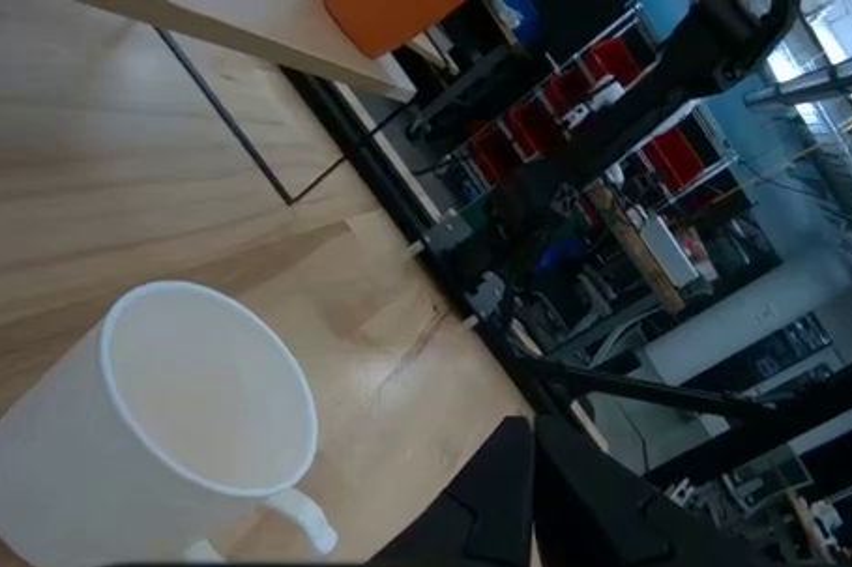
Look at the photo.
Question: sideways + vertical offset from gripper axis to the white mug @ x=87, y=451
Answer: To line the gripper up with the white mug @ x=87, y=451 in its own frame, it should move 12.9 cm left and 3.8 cm down.

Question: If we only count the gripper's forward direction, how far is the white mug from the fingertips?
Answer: Along the tool axis, the white mug sits beyond the tool tip by 6.2 cm.

